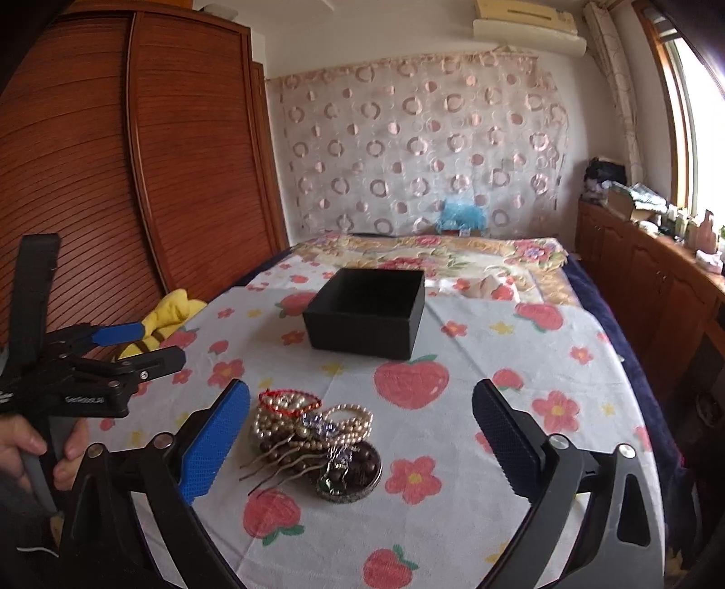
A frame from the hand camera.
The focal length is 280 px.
What's the camera's distance to point 376,460? 0.19 m
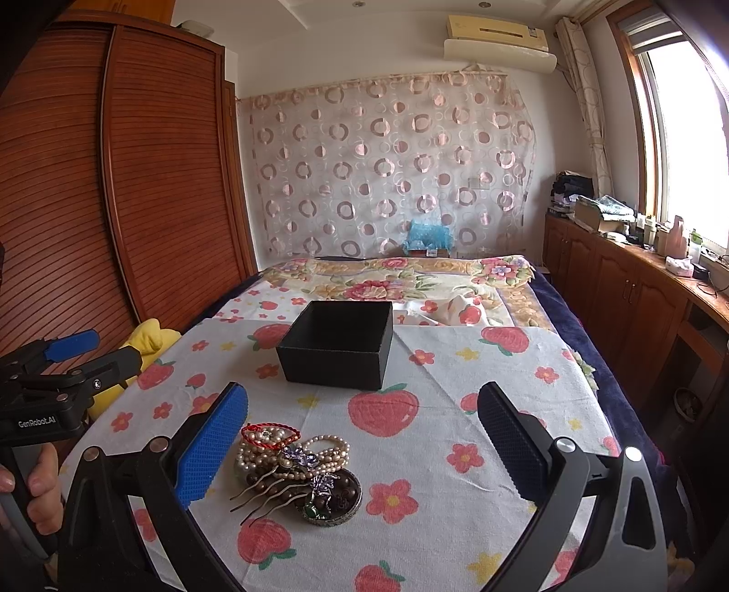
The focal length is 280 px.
What's the camera's distance to point 399,155? 1.83 m
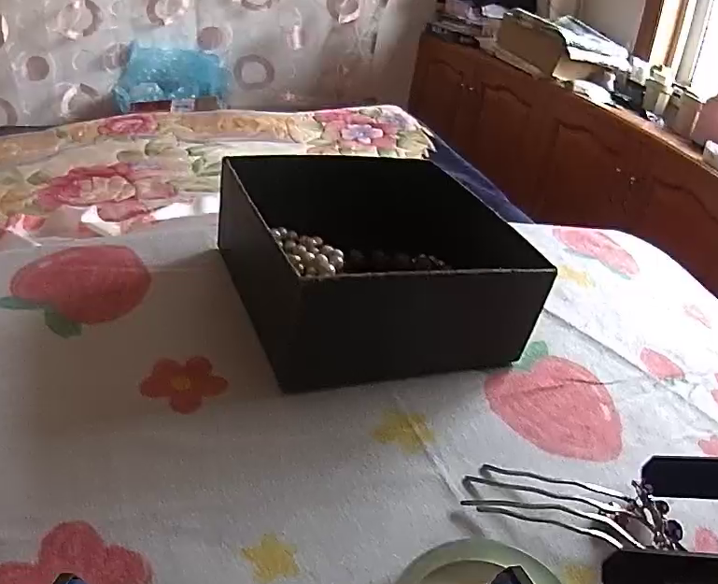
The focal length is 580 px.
What's the camera's distance to point 275,427? 0.21 m
